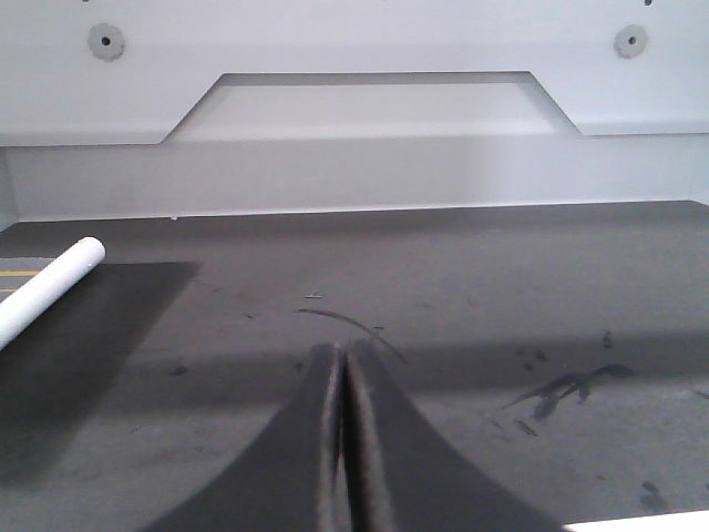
(1) Find which of the spot at pixel (319,498) and the spot at pixel (361,422) lies farther from the camera.
Solution: Checking the spot at pixel (319,498) against the spot at pixel (361,422), the farther from the camera turns out to be the spot at pixel (361,422).
(2) Locate a bare white panel and estimate the distance from the camera (cm).
Solution: (332,33), 89cm
(3) From where the camera stands, is the spot at pixel (388,348) or the spot at pixel (482,166) closer?
Solution: Of the spot at pixel (388,348) and the spot at pixel (482,166), the one in front from the camera's view is the spot at pixel (388,348).
